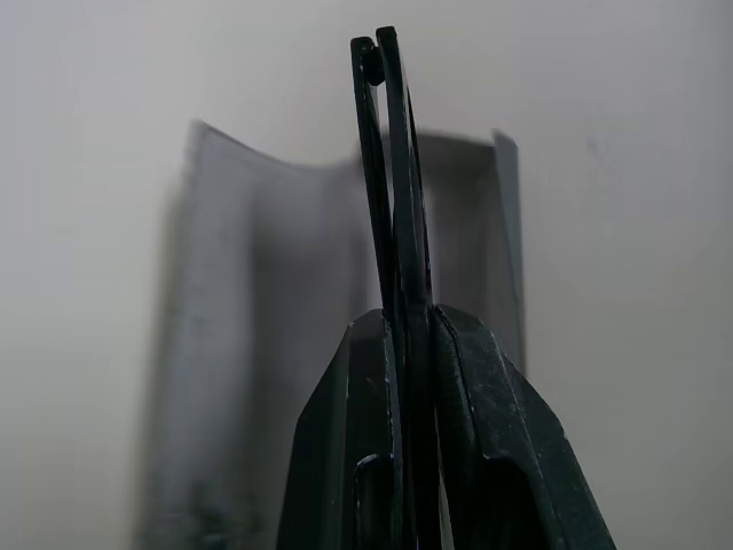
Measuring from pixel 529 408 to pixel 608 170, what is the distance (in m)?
0.15

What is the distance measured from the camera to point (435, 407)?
0.247ft

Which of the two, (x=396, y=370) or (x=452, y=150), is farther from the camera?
(x=452, y=150)

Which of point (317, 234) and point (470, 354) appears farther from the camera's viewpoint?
point (317, 234)

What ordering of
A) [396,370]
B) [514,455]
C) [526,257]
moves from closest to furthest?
[514,455] < [396,370] < [526,257]

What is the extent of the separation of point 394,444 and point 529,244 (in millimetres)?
136

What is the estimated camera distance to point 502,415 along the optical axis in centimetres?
6.4

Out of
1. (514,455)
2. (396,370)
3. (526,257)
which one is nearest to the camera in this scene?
(514,455)

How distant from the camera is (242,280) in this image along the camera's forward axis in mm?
178

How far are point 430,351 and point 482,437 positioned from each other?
0.02m

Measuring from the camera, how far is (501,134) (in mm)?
184

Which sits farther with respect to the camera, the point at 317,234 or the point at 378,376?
the point at 317,234

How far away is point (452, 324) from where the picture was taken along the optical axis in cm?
8.2

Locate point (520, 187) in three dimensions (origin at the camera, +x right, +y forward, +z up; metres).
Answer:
(0.060, 0.181, 0.036)

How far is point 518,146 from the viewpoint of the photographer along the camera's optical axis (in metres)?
0.18

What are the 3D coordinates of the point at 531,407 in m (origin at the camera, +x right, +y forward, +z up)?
(0.024, 0.067, -0.019)

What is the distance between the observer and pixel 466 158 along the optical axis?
0.18 metres

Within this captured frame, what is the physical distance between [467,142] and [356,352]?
0.433 ft

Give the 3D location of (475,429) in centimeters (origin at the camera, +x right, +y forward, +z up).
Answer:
(1.5, 6.2, -2.1)

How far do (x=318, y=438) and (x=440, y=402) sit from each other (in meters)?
0.02

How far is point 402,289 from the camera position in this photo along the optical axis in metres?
0.09

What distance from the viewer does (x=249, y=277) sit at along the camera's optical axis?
0.586 ft

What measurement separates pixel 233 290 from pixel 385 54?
0.11m
